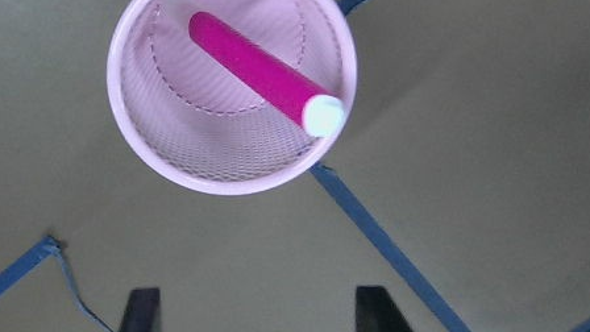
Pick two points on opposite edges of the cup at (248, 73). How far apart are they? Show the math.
Real size ≈ 9.1 cm
Opposite edges: (107, 73), (357, 73)
Size in pixels = 357 - 107 = 250 px
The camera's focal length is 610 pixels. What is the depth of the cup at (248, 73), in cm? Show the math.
Distance from the camera = focal length * real size / size in pixels = 610 * 9.1 / 250 = 22.2 cm
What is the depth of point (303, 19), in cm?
28.6
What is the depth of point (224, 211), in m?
0.34
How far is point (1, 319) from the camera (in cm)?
36.2
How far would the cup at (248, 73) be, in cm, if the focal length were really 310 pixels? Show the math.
Distance from the camera = focal length * real size / size in pixels = 310 * 9.1 / 250 = 11.3 cm
